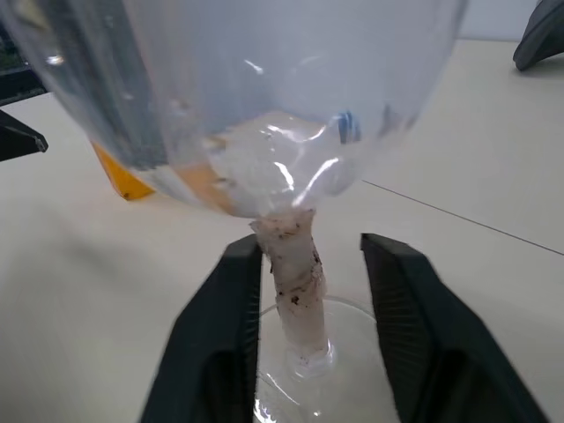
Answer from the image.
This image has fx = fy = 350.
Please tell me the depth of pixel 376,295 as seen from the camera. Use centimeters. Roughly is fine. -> 9 centimeters.
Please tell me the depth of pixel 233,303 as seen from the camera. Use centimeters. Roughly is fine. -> 7 centimeters.
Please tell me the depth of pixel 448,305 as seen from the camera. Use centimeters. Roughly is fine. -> 6 centimeters.
